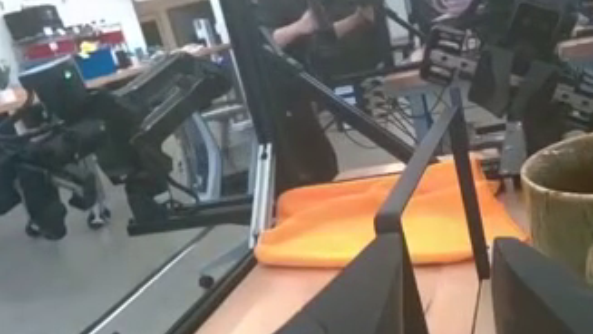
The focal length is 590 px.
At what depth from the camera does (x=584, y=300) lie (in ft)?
0.259

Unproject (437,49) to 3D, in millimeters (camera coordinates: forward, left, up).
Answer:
(571, -140, 116)

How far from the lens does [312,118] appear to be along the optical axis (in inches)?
33.37

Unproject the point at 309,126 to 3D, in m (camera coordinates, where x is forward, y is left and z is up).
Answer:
(0.854, -0.021, 0.058)

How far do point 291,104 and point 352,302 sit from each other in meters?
0.761

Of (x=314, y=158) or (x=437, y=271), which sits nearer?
(x=437, y=271)

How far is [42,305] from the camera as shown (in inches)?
128.07

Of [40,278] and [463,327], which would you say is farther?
[40,278]

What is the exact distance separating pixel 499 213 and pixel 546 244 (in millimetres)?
361

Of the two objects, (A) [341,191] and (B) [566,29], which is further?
(A) [341,191]

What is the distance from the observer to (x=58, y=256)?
399.3 centimetres

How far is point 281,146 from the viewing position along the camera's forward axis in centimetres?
85.0

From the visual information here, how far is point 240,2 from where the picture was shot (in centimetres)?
78.9

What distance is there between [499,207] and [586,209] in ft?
1.311

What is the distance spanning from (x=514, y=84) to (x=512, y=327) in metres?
0.482

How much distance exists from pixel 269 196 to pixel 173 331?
26.8 centimetres

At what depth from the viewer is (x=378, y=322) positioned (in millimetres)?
75

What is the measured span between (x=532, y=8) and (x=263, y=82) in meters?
0.396

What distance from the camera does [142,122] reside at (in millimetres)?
961

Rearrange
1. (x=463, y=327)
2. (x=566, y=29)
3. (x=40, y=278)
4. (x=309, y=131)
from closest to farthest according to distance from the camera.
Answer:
(x=463, y=327) → (x=566, y=29) → (x=309, y=131) → (x=40, y=278)

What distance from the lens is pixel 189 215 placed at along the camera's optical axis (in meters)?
0.933

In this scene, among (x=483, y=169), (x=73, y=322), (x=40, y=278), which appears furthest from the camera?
(x=40, y=278)

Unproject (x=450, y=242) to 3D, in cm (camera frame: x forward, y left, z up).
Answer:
(58.4, -15.7, -7.6)
